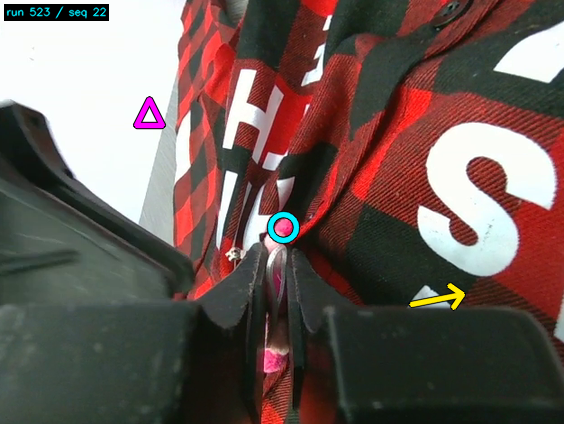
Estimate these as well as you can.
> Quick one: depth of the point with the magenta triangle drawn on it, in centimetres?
53.9 centimetres
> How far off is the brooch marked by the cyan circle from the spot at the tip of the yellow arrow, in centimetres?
7.7 centimetres
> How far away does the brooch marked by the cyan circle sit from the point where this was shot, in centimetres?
15.0 centimetres
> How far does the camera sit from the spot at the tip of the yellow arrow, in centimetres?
9.0 centimetres
